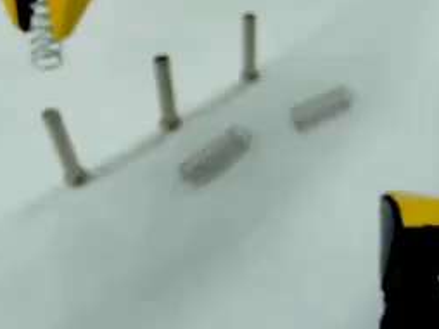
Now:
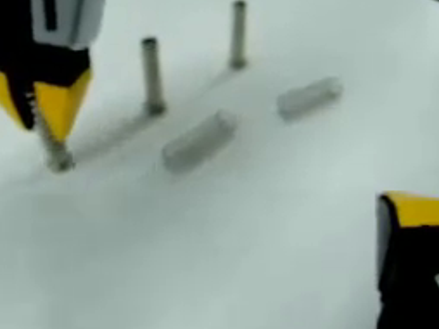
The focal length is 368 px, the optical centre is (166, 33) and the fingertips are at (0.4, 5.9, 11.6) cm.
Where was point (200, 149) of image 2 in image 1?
[214, 163]
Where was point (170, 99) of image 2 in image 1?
[184, 114]
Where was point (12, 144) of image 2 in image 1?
[27, 162]
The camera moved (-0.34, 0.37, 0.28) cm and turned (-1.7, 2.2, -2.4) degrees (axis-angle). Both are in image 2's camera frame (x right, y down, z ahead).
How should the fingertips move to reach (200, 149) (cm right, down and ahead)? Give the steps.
In image 1: (214, 163)
Lens distortion: small
With the camera's turn undone = (214, 163) rotated by (1.7, -2.2, 2.4) degrees = (194, 152)
Shift in x = 194 − 200 = -6 px, too small to triangulate
Estimated depth ≈ 22.5 cm
Right of the camera ≈ 2.1 cm
Down from the camera ≈ 7.4 cm
From the fingertips = (right, down, depth) − fingertips = (2.1, 7.4, 22.5) − (0.4, 5.9, 11.6) = (1.7, 1.5, 10.9) cm
Between the fingers? no
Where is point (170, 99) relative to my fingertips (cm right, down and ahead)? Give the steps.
In image 1: (184, 114)
Lens distortion: small
With the camera's turn undone = (184, 114) rotated by (1.7, -2.2, 2.4) degrees = (167, 103)
Shift in y = 103 − 99 = 4 px, too small to triangulate
Estimated depth ≈ 27.5 cm
Right of the camera = (x − centre x) × depth / focal length = (170 − 166) × 27.5 / 368 = 0.3 cm
Down from the camera = (y − centre y) × depth / focal length = (99 − 33) × 27.5 / 368 = 4.9 cm
From the fingertips = (right, down, depth) − fingertips = (0.3, 4.9, 27.5) − (0.4, 5.9, 11.6) = (-0.1, -1.0, 15.9) cm
Between the fingers? no
